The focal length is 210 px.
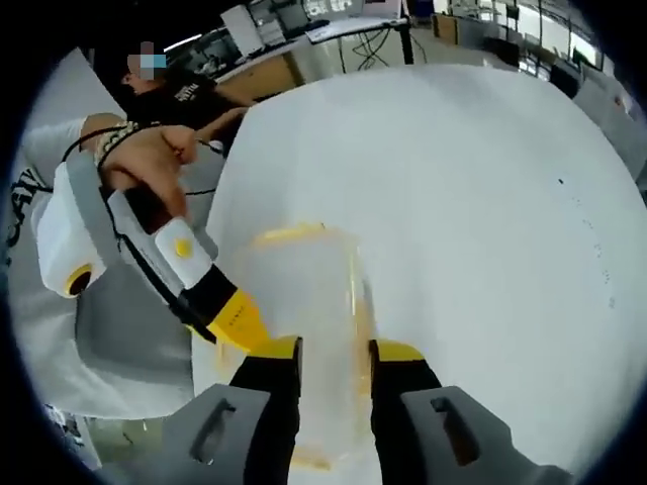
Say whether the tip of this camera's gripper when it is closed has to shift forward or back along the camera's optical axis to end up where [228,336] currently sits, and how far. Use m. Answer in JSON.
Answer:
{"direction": "back", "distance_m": 0.046}

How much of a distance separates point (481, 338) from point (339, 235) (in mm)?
185

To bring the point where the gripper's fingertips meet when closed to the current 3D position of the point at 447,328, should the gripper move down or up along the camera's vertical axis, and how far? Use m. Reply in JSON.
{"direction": "down", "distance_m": 0.020}

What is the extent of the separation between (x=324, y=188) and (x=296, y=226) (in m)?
0.063

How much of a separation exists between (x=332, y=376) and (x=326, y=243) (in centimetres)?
14.0

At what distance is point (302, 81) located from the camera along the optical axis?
1641 millimetres

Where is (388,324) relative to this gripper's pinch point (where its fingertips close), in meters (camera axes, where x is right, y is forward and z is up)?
(0.041, 0.055, -0.016)

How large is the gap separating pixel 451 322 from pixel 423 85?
481mm

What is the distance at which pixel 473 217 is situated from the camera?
0.202 metres

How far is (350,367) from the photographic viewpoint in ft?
0.570

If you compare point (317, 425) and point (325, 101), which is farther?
point (325, 101)

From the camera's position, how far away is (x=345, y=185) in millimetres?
266

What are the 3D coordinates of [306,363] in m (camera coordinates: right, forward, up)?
(-0.024, 0.184, -0.113)

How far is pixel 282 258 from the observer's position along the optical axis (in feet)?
0.798

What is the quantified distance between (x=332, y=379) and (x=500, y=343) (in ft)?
0.548

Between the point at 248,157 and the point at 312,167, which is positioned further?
the point at 248,157

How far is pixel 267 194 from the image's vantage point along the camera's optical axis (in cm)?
29.8

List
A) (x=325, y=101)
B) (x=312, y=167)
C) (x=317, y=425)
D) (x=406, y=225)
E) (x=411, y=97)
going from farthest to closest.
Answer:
(x=325, y=101)
(x=411, y=97)
(x=312, y=167)
(x=406, y=225)
(x=317, y=425)

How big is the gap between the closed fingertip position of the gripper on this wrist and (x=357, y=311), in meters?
0.070

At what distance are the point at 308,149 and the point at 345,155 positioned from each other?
6.9 cm

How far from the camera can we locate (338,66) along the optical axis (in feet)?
5.399

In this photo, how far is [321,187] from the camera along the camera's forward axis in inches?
10.79

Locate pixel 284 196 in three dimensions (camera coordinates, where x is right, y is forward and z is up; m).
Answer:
(-0.066, 0.286, 0.070)

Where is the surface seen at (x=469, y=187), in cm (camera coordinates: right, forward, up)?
(17.0, 21.8, 7.3)

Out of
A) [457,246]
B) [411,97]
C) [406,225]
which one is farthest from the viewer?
[411,97]

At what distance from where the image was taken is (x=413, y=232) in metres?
0.215
